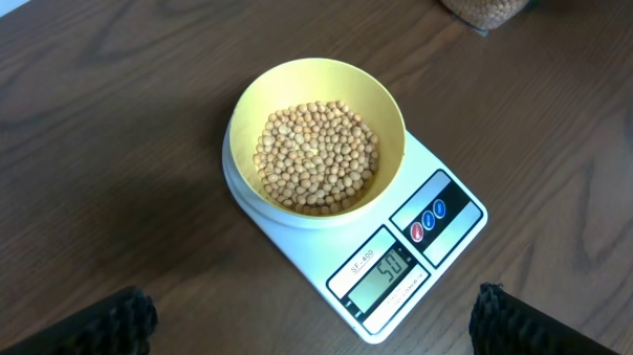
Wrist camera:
[request] How far are the tips of the gripper jaws from the pale-yellow bowl at (307, 80)? A rough figure will do.
[reply] Around 21 cm.
[request] Is the white scale at (372, 262) less than 12 cm from where the fingers end? (Y/N)
[reply] N.
